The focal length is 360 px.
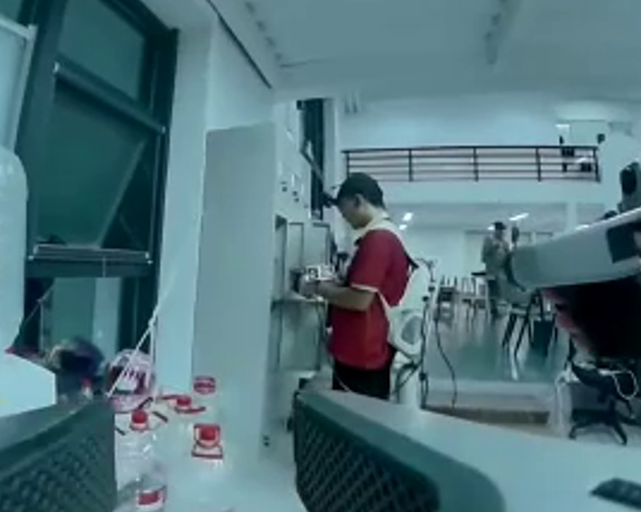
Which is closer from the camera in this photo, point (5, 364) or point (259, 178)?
point (5, 364)

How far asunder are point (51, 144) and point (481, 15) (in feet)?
9.354

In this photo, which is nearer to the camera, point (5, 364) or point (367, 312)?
point (5, 364)

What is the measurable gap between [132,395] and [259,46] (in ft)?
8.411

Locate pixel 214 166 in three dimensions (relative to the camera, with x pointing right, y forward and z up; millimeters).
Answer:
(-553, 1840, 485)

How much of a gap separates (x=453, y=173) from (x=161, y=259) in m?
7.357

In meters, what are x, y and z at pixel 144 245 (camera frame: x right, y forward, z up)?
(-0.941, 1.794, 0.050)

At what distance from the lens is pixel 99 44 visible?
4.769ft

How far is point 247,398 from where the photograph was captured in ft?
5.747

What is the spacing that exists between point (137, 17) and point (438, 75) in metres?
2.335

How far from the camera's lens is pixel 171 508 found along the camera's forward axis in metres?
1.085

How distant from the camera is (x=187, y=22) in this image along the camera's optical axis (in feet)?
6.032

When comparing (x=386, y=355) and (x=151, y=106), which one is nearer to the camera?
(x=386, y=355)

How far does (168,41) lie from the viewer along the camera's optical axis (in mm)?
1878

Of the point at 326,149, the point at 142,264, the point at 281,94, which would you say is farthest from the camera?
the point at 326,149

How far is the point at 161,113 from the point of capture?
1.859 meters

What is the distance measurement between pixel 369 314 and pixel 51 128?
5.090 feet

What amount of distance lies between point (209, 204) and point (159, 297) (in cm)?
59.2

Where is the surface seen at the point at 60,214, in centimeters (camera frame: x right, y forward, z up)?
(-121.3, 140.1, 19.0)

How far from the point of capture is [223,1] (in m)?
1.888

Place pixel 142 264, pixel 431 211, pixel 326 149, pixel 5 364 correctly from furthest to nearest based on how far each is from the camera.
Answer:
pixel 431 211, pixel 326 149, pixel 142 264, pixel 5 364

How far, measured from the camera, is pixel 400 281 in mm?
1525

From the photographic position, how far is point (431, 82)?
9.357 ft
